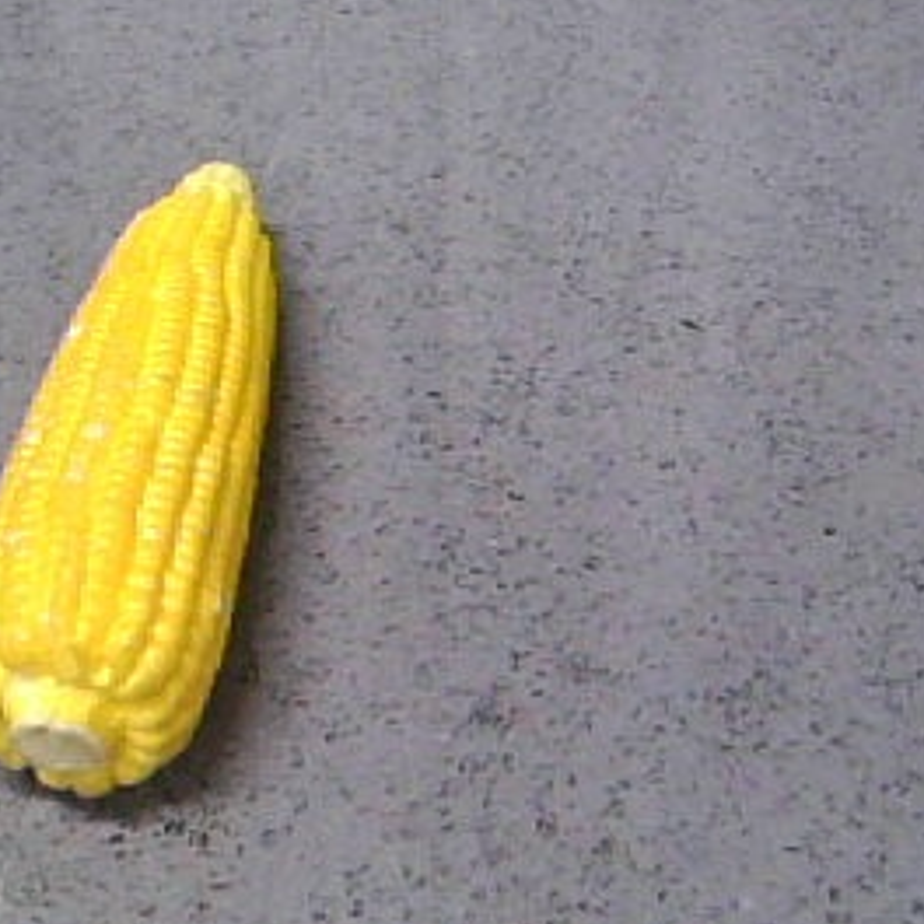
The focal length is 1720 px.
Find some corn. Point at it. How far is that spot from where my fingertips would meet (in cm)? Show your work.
Where the fingertips would meet: pixel (474, 681), depth ≈ 11.7 cm
Corn: pixel (85, 631), depth ≈ 30.4 cm
Forward = object depth − fingertip depth = 30.4 − 11.7 = 18.7 cm
Right of the fingertips ≈ -6.4 cm
Down from the fingertips ≈ 4.2 cm
Straight-line distance = √(forward² + right² + down²) = √(18.7² + (-6.4)² + 4.2²) = 20.2 cm
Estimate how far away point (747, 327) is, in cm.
44.2
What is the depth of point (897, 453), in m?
0.41
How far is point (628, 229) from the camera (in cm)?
47.4
